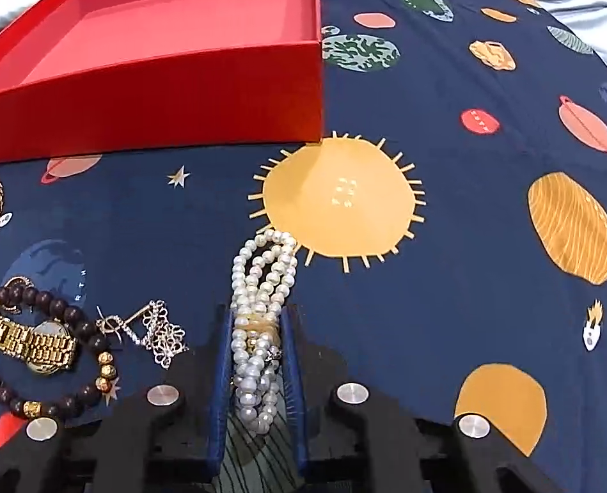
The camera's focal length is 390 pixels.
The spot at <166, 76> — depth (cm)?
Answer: 14.2 centimetres
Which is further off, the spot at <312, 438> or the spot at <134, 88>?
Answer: the spot at <134, 88>
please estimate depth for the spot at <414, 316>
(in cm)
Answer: 12.9 centimetres
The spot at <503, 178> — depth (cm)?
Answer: 16.2 centimetres
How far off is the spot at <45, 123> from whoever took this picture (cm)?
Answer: 15.9 centimetres
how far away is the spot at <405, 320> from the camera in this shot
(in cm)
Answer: 12.9 centimetres
